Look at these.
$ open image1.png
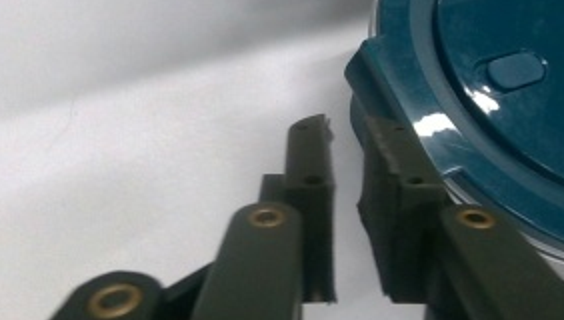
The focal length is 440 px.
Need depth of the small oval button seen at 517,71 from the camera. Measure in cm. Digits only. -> 13.8
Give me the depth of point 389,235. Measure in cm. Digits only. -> 8.6
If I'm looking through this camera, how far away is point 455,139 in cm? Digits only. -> 12.5
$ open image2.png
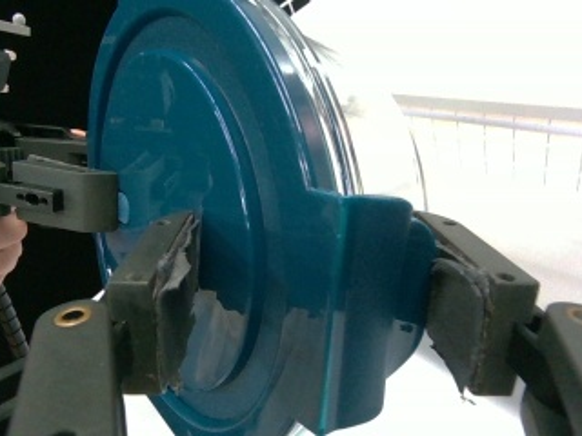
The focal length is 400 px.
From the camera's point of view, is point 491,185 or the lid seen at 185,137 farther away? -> point 491,185
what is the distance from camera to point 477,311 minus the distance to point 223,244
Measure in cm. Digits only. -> -2.3
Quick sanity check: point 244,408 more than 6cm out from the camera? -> yes
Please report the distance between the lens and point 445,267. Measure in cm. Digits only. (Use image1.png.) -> 7.3
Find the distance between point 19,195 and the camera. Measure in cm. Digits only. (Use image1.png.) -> 16.3
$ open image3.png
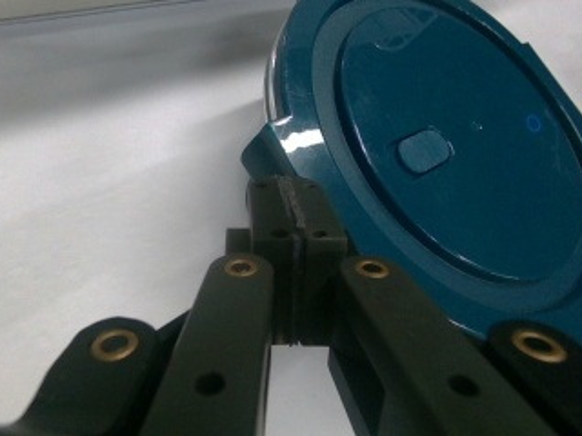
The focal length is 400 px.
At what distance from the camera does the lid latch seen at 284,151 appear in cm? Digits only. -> 12.3
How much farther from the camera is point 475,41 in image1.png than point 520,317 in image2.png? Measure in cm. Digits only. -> 7.1
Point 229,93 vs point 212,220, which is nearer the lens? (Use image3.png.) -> point 212,220
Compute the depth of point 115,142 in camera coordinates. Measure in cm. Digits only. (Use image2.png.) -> 16.4
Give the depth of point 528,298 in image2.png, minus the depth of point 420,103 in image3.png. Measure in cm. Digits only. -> -9.9
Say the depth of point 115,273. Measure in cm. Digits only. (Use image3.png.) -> 13.5
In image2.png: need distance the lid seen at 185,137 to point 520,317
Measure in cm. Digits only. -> 8.6
